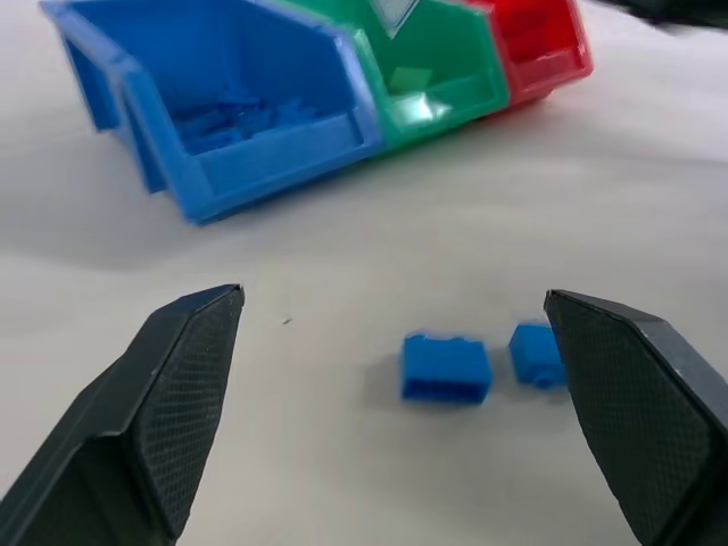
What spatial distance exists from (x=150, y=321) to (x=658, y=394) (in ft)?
0.265

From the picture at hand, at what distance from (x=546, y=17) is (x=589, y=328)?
14.98 inches

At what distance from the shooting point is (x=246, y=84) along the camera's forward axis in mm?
326

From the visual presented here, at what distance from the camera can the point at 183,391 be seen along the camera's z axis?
6.9 centimetres

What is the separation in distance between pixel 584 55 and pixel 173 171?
1.115 ft

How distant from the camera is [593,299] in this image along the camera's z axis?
91 millimetres

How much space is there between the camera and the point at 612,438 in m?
0.076

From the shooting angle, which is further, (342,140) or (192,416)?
(342,140)

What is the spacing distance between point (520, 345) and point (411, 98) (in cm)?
16.9

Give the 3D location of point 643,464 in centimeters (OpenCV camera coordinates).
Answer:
(4.3, 2.9, 6.8)

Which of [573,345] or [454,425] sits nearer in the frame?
[573,345]

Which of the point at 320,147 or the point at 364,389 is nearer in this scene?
the point at 364,389

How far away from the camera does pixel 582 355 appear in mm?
88

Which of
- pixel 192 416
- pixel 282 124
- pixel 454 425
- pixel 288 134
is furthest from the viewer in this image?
pixel 282 124

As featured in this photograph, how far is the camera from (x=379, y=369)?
7.03 inches

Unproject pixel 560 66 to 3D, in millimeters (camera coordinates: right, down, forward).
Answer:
(157, -166, 355)

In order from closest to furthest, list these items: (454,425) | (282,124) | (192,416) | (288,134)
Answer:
(192,416)
(454,425)
(288,134)
(282,124)

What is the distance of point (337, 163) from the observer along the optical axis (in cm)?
24.3

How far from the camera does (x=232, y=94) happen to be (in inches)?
12.81

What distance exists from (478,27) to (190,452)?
32.8cm

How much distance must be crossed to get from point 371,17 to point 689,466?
0.388m

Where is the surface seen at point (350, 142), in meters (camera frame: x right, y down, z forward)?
(-0.007, -0.072, 0.247)

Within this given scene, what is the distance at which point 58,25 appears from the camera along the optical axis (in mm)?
251
